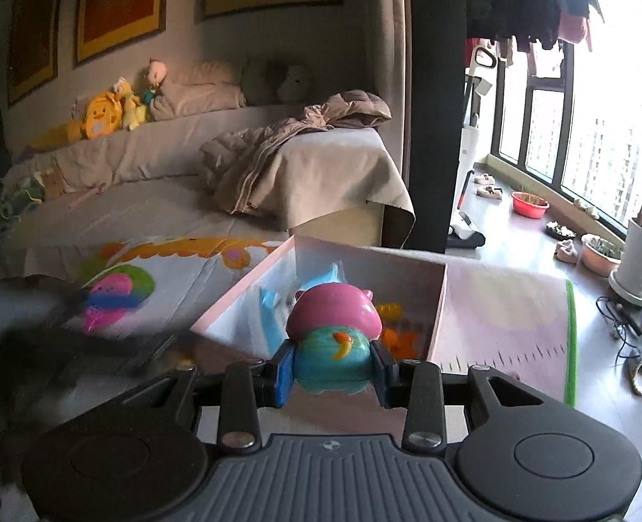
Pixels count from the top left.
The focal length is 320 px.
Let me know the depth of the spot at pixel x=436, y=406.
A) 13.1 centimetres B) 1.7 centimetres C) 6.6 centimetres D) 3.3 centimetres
C)
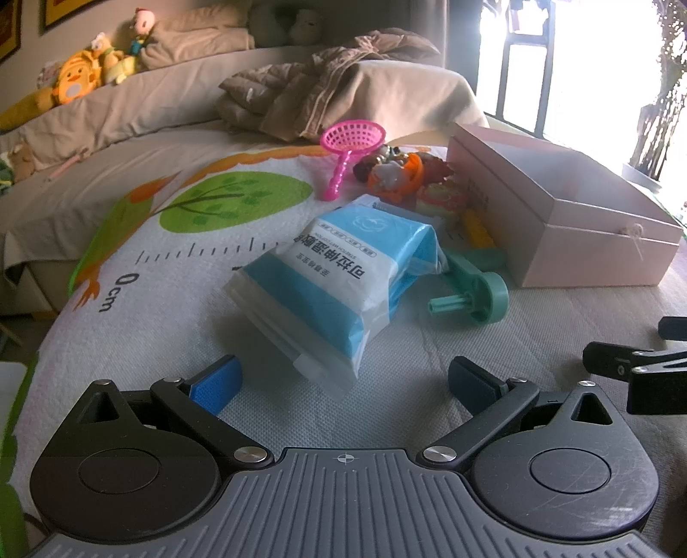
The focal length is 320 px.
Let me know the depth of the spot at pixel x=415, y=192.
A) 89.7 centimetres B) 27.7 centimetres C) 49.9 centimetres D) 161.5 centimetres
B)
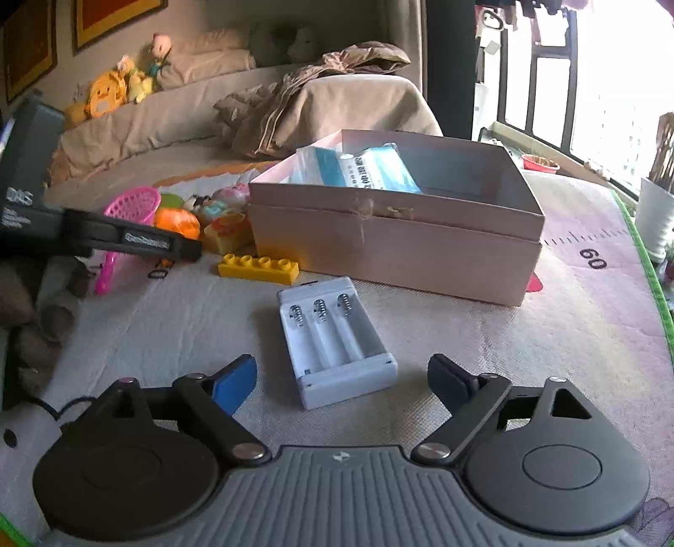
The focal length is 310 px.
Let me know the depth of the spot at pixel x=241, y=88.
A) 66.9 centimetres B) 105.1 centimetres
B)
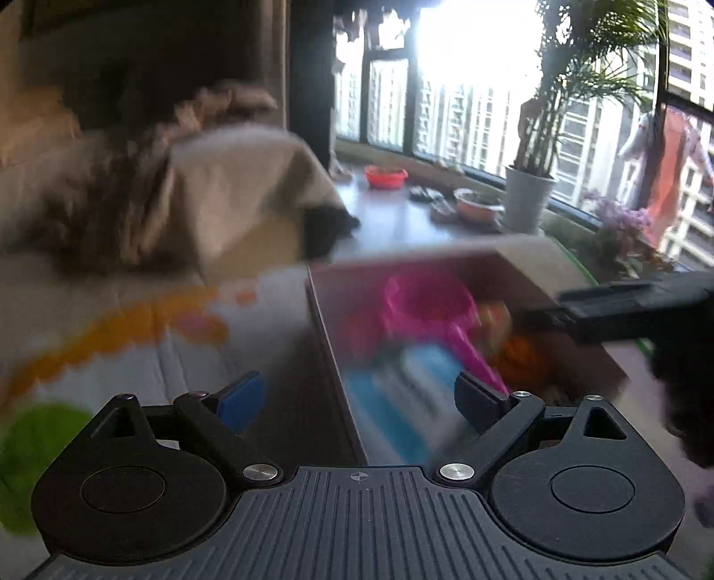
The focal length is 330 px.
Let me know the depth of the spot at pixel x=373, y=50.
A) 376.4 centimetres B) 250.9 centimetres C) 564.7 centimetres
B)
